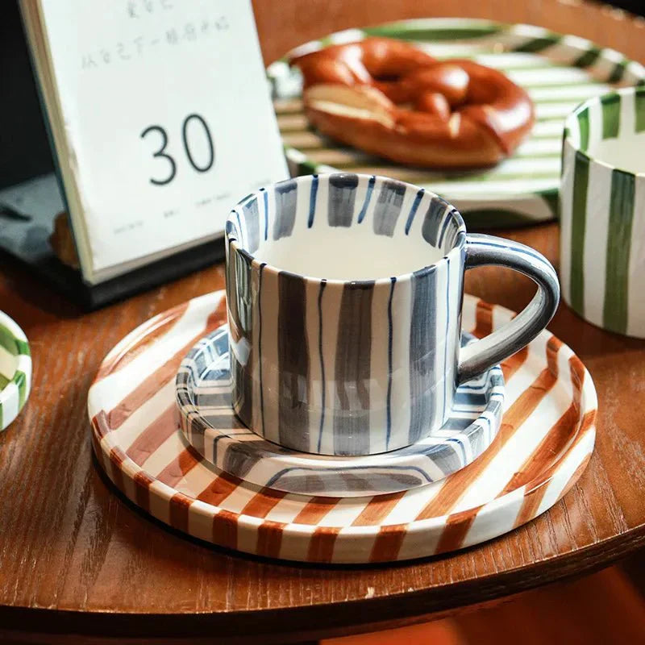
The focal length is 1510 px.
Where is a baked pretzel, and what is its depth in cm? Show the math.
Location: (414, 103)
Endpoints: (293, 64), (530, 127)
Size in pixels = √((530 - 293)² + (127 - 64)²) = 245 px
Actual size ≈ 13.3 cm
Distance from the camera = focal length × actual size / size in pixels = 1510 × 13.3 / 245 = 82.0 cm
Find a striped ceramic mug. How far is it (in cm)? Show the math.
Location: (359, 311)
Endpoints: (230, 340), (552, 268)
Size in pixels = √((552 - 230)² + (340 - 268)²) = 330 px
Actual size ≈ 11.8 cm
Distance from the camera = focal length × actual size / size in pixels = 1510 × 11.8 / 330 = 54.0 cm
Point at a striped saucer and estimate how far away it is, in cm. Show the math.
Location: (322, 521)
Endpoints: (96, 448), (584, 464)
Size in pixels = √((584 - 96)² + (464 - 448)²) = 488 px
Actual size ≈ 17.8 cm
Distance from the camera = focal length × actual size / size in pixels = 1510 × 17.8 / 488 = 55.1 cm
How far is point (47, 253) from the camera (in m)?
0.695
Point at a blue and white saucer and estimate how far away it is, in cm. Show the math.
Location: (325, 470)
Endpoints: (180, 422), (484, 448)
Size in pixels = √((484 - 180)² + (448 - 422)²) = 305 px
Actual size ≈ 11.1 cm
Distance from the camera = focal length × actual size / size in pixels = 1510 × 11.1 / 305 = 55.0 cm
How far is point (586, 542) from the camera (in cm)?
52.9
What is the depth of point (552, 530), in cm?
53.5
